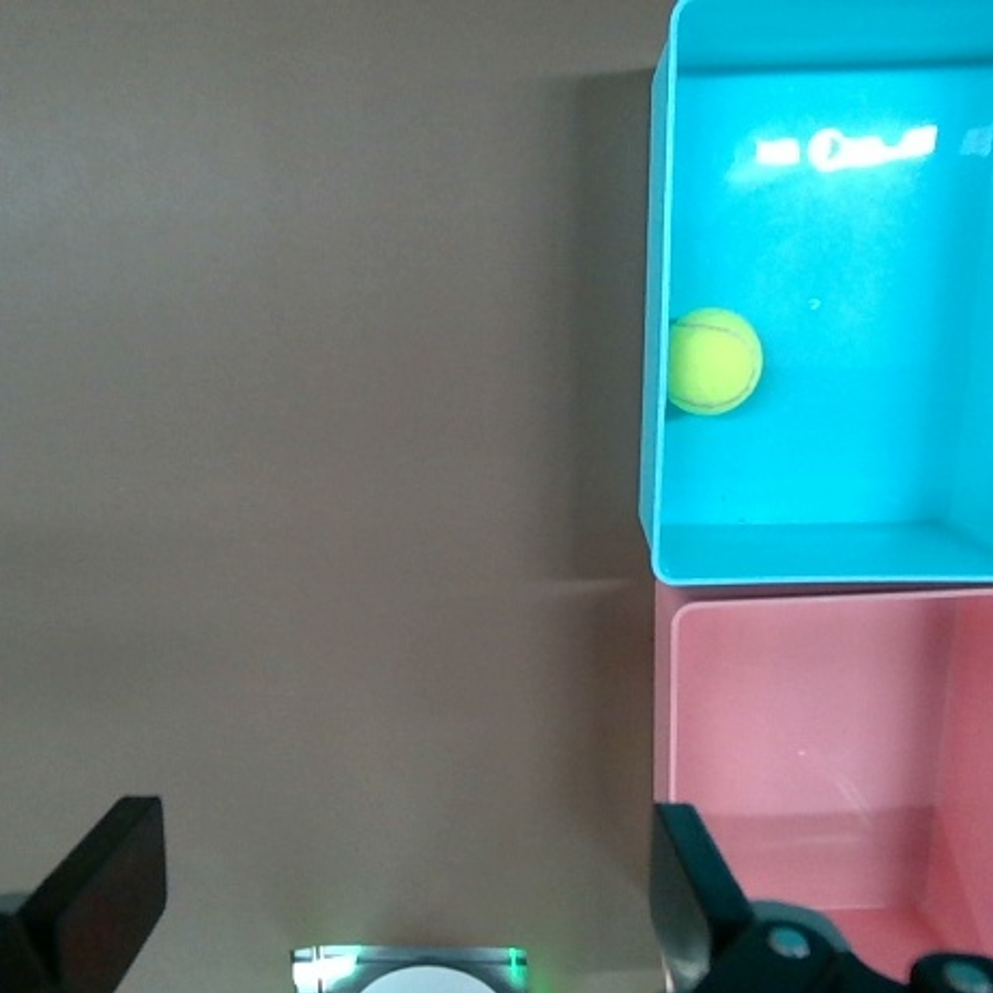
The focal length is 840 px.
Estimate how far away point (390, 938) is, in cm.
67.2
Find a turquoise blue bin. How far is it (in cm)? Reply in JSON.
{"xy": [886, 173], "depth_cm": 53.0}
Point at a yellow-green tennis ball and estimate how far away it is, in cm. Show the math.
Location: (714, 344)
Opposite edges: (715, 308), (715, 413)
Span in pixels = 413 − 308 = 105 px
True span ≈ 6.8 cm
Distance from the camera = focal length × true span ÷ span in pixels = 840 × 6.8 ÷ 105 = 54.4 cm
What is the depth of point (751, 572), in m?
0.50
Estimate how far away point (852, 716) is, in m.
0.62
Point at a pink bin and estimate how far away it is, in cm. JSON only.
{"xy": [858, 740], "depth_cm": 62.4}
